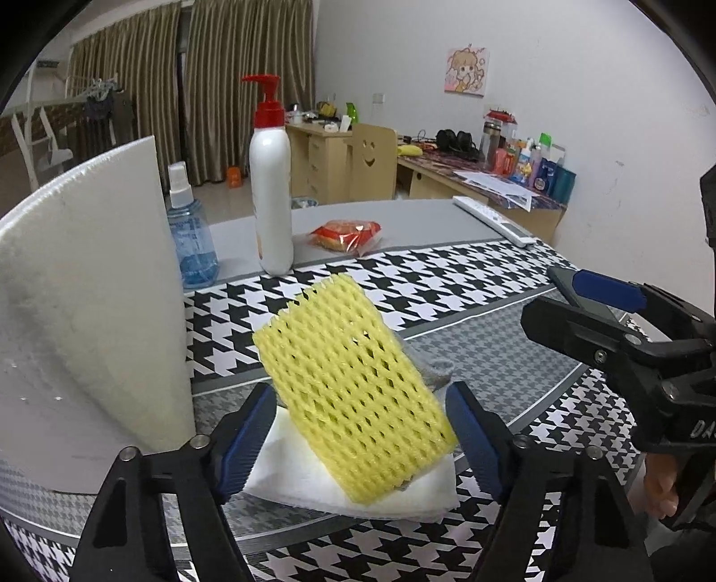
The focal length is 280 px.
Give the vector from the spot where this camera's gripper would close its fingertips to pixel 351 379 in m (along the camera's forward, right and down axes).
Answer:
(0.001, -0.004, -0.002)

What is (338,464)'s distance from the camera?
4.82 inches

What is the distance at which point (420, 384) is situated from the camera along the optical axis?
0.425ft

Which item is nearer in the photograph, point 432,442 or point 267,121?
point 432,442

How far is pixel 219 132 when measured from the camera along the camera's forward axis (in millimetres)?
2515

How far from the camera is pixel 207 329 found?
21.3 cm

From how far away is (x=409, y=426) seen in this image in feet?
0.40

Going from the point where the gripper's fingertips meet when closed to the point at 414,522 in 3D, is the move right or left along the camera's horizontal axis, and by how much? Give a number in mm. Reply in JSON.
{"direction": "right", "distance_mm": 31}

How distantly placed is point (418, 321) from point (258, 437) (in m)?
0.18

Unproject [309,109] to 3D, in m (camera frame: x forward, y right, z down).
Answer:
(2.778, -0.649, -2.583)

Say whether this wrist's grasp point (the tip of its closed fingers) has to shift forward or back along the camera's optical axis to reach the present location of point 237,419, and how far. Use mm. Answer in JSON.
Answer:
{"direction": "back", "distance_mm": 48}

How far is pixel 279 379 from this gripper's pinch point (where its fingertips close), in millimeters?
44

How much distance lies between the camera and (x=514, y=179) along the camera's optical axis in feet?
2.97

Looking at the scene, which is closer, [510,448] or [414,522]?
[510,448]

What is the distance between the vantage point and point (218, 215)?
2116mm

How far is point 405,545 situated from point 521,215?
0.81 m

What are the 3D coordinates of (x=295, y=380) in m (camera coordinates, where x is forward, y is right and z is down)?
(0.136, -0.033, 0.035)

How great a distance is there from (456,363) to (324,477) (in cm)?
13.6

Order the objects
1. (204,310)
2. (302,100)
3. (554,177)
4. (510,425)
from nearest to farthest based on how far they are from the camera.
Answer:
(510,425) < (204,310) < (554,177) < (302,100)

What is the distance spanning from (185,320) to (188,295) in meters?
0.04

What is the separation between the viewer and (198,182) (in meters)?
2.79

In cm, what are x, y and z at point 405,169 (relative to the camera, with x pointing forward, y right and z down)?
(95.0, 17.4, -54.8)

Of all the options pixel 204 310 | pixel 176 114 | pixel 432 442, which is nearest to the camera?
pixel 432 442

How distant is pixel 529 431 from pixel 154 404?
0.774 feet

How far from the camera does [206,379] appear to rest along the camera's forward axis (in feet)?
0.58

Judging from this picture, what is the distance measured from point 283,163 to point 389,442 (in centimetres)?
22.3

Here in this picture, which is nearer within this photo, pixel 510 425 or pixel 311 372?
pixel 311 372
